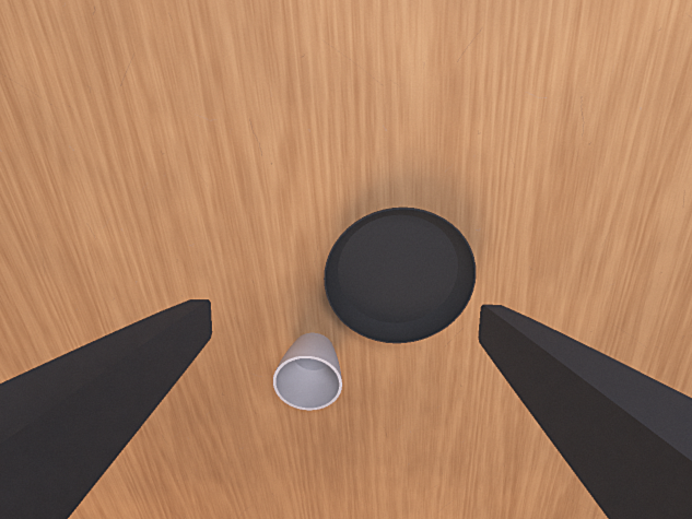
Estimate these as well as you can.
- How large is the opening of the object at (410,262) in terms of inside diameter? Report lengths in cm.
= 10.4
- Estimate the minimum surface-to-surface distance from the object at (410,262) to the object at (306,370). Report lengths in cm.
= 2.3
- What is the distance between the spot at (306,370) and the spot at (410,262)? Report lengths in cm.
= 12.6
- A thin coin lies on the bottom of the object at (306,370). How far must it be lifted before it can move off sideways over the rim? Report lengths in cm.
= 3.5
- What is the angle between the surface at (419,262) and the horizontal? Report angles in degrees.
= 0
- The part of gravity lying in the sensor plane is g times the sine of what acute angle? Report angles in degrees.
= 24
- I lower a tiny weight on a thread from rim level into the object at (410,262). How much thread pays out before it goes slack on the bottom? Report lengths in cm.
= 1.4
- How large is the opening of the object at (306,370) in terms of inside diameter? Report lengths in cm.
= 4.6
